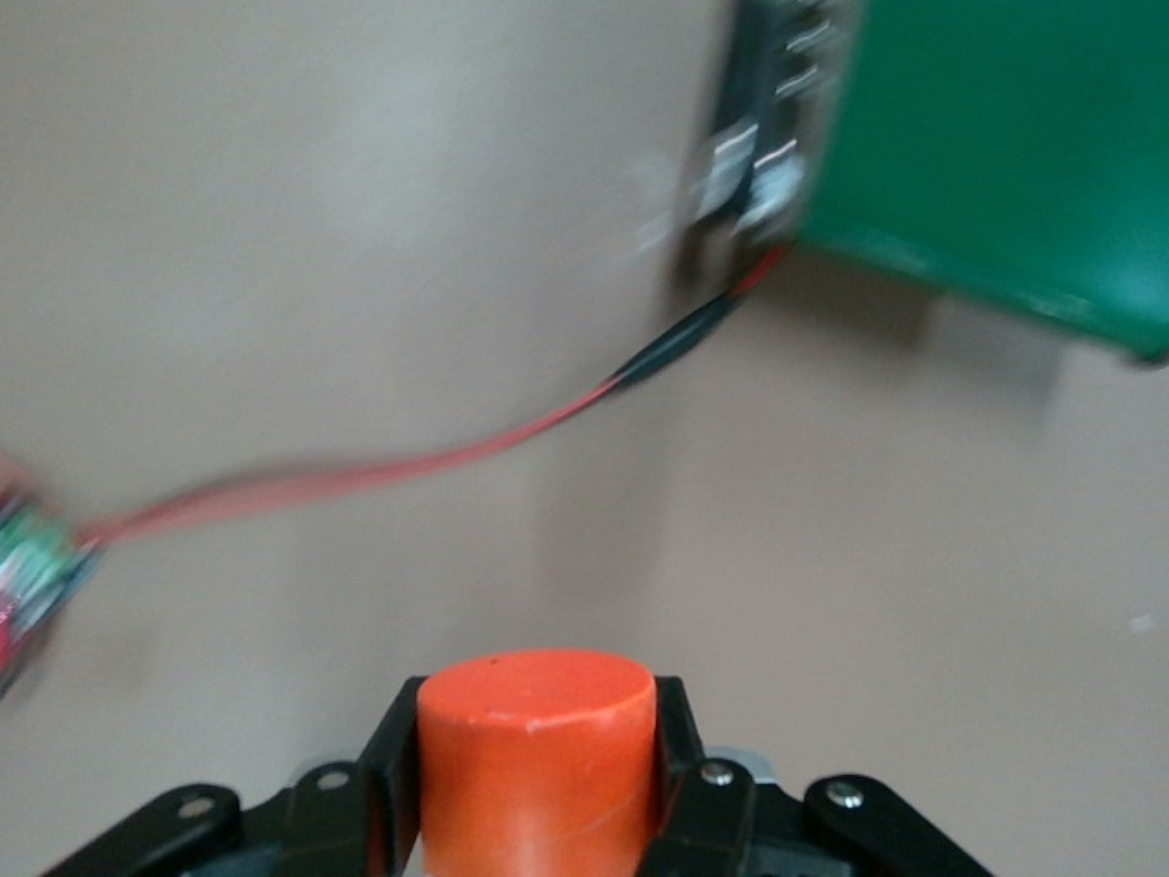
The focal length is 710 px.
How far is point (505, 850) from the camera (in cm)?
11.9
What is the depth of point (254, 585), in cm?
24.9
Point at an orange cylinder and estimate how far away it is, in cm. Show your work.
Location: (534, 739)
Opposite edges: (422, 763), (652, 763)
Apparent size = 652 - 422 = 230 px
Physical size: about 4.2 cm
Depth = focal length * physical size / apparent size = 710 * 4.2 / 230 = 13.0 cm
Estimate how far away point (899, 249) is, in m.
0.221
